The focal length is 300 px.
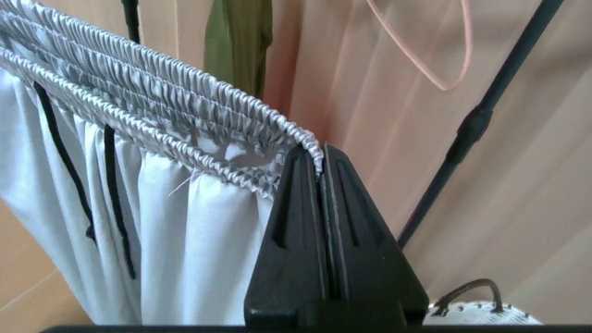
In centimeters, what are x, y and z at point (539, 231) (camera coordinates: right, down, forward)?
(59.5, 15.6, 72.8)

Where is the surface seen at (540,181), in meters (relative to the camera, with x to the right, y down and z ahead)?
(0.545, 0.031, 0.665)

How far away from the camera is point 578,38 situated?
0.510 m

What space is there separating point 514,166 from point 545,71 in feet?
0.698

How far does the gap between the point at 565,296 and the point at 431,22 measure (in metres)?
0.801

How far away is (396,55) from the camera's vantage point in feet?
2.125

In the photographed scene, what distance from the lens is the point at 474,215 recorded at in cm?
77.6

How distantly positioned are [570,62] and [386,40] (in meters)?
0.325

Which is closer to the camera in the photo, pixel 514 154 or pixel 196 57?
pixel 514 154

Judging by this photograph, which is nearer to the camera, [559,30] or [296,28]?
[559,30]

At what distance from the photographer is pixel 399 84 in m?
0.679

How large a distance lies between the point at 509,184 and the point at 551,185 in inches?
3.05

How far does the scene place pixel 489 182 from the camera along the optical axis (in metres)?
0.710

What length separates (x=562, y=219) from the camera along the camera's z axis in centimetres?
68.9

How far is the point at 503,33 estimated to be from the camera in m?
0.549

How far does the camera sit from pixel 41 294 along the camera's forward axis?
0.898 metres

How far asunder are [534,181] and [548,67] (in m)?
0.258

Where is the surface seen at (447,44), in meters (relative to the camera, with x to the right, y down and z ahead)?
(0.302, -0.245, 0.596)

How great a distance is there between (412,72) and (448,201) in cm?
35.0

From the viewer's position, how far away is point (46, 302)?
2.897 ft

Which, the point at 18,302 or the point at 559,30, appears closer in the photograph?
the point at 559,30
